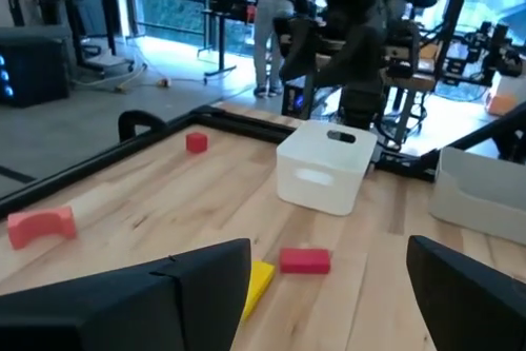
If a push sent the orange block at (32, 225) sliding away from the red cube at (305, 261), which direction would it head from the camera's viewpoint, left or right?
left
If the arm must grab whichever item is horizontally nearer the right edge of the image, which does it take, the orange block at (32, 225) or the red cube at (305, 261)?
the red cube
